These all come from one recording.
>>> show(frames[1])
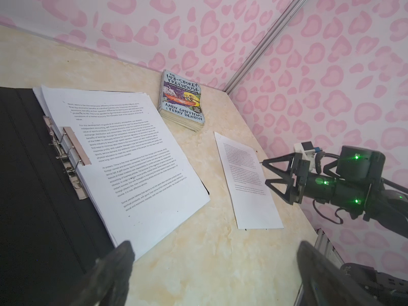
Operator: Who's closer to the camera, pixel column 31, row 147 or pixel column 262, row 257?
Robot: pixel column 31, row 147
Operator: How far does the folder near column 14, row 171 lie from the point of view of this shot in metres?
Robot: 0.231 m
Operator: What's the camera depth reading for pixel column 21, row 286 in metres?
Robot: 0.185 m
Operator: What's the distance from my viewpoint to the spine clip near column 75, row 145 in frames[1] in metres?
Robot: 0.269 m
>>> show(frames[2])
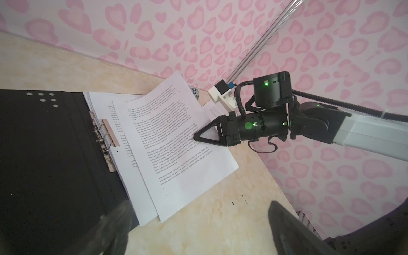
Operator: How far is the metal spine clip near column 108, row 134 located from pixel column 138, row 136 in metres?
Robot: 0.073 m
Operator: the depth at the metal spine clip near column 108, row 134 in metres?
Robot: 0.296 m
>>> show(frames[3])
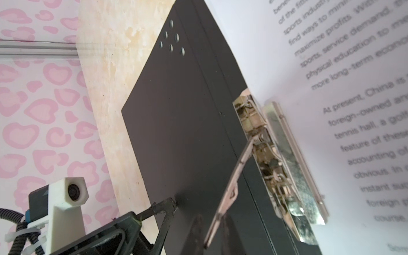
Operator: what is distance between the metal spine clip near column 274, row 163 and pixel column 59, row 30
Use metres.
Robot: 0.702 m
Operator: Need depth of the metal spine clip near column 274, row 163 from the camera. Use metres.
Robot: 0.126 m
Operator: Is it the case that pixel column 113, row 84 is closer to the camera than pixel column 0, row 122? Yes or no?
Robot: yes
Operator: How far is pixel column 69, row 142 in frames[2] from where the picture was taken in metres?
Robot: 0.263 m
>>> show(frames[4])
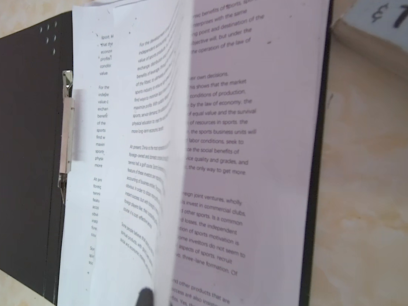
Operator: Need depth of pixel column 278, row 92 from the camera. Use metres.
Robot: 0.172 m
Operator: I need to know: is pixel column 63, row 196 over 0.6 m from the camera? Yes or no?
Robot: no
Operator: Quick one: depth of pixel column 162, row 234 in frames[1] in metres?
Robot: 0.292 m
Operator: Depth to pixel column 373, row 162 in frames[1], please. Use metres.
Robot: 0.310 m
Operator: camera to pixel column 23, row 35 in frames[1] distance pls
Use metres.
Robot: 0.351 m
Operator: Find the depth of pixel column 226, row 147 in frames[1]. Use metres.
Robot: 0.572 m
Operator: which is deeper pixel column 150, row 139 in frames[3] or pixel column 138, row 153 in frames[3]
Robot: pixel column 138, row 153 in frames[3]
